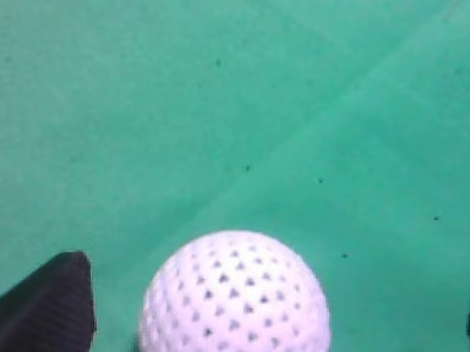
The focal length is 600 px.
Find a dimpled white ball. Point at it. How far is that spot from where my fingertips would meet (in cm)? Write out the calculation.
Where the fingertips would meet: at (288, 298), depth ≈ 12.0 cm
Dimpled white ball: at (234, 335), depth ≈ 11.1 cm
Forward = object depth − fingertip depth = 11.1 − 12.0 = -0.9 cm
Right of the fingertips ≈ -1.0 cm
Down from the fingertips ≈ 0.4 cm
Distance = √(forward² + right² + down²) = √((-0.9)² + (-1.0)² + 0.4²) = 1.4 cm
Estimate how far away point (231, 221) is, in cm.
15.8
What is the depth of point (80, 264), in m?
0.110
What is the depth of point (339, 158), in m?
0.163
